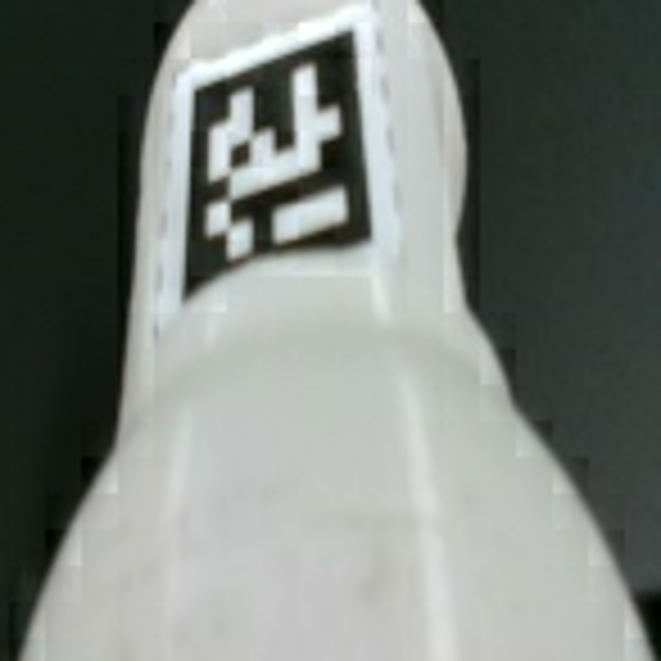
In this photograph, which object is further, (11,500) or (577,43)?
(577,43)

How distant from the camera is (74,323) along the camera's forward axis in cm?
11.8

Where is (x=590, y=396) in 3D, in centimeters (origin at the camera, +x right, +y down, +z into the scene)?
(4.3, 0.6, 12.2)

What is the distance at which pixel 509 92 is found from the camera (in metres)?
0.141

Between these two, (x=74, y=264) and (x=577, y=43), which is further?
(x=577, y=43)

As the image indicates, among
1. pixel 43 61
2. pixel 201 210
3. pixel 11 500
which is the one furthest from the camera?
pixel 43 61

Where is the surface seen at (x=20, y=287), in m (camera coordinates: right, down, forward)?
(-0.053, -0.004, 0.120)

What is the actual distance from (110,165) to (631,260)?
3.70 inches

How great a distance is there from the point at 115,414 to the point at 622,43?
0.107 m

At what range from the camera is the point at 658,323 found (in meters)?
0.128

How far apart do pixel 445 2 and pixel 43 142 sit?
8.2 cm

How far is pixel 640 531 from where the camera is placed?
116 millimetres

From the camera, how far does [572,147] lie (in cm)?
13.9

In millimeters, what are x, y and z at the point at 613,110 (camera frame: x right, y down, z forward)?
(54, -24, 142)

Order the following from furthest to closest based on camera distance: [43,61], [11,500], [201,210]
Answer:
[43,61], [11,500], [201,210]

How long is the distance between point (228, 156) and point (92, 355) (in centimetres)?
6.0

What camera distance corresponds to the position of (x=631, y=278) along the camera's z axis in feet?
0.428

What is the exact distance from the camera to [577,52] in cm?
14.6

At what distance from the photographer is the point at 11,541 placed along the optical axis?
106 millimetres

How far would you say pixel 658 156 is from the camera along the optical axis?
0.140m

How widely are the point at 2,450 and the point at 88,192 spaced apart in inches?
1.21

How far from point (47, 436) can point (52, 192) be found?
0.028 metres
